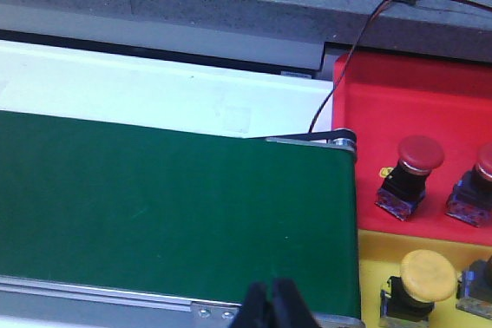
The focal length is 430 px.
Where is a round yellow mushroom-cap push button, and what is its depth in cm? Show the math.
Pixel: (429, 277)
Edge pixels: (401, 275), (455, 275)
Span in pixels = 455 - 401 = 54 px
Actual span ≈ 3.7 cm
Distance = focal length * actual span / span in pixels = 430 * 3.7 / 54 = 29.5 cm
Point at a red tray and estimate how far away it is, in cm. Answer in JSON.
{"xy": [392, 97], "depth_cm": 52.0}
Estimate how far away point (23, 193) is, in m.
0.318
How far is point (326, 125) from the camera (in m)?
0.477
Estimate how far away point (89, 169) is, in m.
0.334
